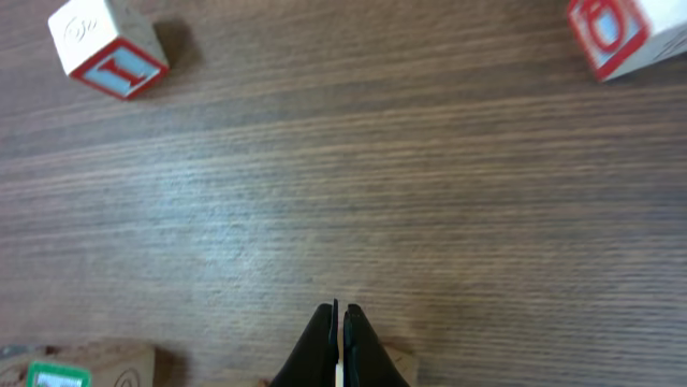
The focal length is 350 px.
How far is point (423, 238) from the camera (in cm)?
12.7
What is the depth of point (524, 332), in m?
0.115
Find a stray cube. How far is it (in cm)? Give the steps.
Pixel: (111, 53)
Opposite edges: (62, 66), (152, 27)
Apparent span = √((152 - 62)² + (66 - 27)²) = 98 px
True span ≈ 4.1 cm
Depth = focal length × true span / apparent span = 350 × 4.1 / 98 = 14.6 cm
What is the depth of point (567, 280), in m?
0.114
